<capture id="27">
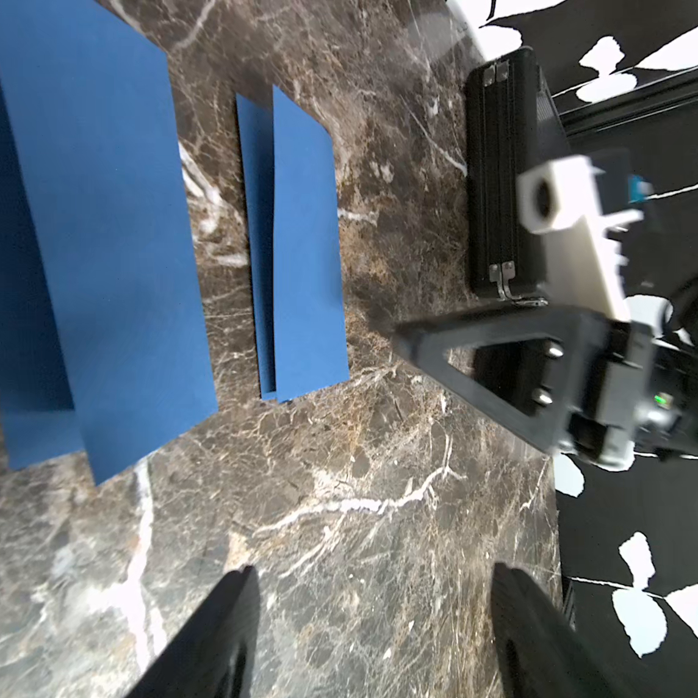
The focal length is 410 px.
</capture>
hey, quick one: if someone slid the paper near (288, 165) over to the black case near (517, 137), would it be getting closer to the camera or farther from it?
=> farther
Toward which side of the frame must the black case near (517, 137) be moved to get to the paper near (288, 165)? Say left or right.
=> left
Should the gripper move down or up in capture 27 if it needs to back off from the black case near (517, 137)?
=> down
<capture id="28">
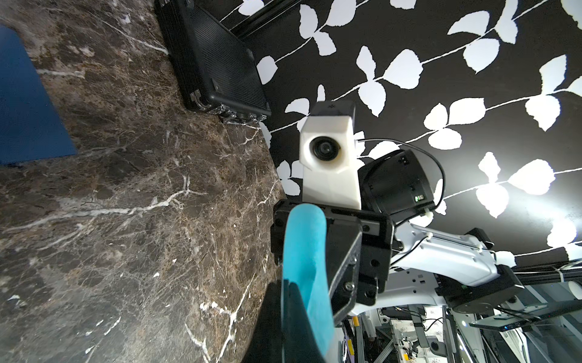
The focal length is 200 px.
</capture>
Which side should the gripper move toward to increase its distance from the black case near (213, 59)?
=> right
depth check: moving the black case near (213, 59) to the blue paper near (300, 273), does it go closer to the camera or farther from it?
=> closer
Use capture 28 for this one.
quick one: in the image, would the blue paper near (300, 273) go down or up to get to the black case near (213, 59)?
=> up
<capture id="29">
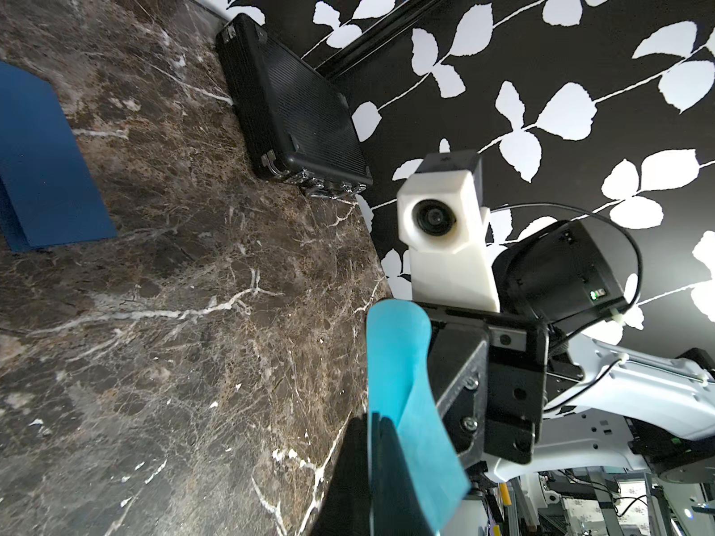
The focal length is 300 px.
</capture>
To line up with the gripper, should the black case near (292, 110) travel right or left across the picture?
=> right
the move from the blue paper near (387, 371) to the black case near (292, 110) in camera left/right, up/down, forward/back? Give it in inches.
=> 4.9 inches to the left, then 9.3 inches up, then 13.2 inches forward
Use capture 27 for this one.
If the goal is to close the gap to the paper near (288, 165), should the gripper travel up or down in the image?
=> up
